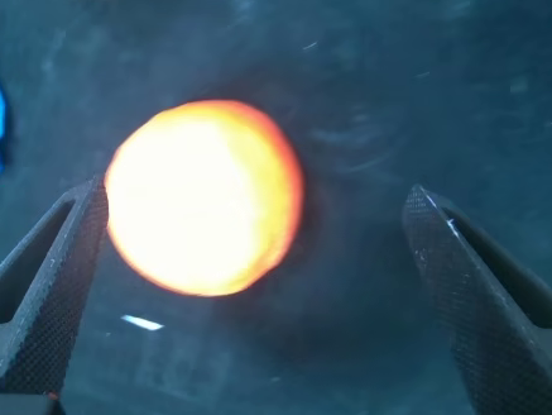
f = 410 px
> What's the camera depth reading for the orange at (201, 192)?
Its depth is about 13.4 cm.
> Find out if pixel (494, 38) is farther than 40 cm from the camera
no
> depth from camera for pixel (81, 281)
That's 9.5 cm.
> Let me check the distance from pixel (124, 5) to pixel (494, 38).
About 14.2 cm.
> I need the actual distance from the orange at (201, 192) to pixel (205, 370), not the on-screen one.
Roughly 13.5 cm in a straight line.
